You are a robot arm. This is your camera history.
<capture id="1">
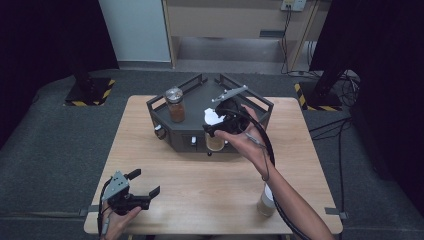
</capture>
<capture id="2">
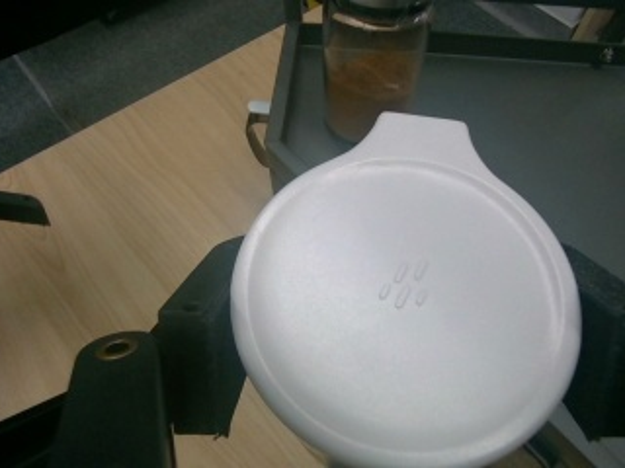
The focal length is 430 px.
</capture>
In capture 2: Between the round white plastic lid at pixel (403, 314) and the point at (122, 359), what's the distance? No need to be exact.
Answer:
approximately 5 cm
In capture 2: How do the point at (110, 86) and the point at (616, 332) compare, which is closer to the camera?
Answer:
the point at (616, 332)
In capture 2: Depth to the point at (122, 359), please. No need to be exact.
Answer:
approximately 7 cm
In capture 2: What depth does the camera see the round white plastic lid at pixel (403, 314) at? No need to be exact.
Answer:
approximately 8 cm
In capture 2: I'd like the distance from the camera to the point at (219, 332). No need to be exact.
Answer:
approximately 8 cm
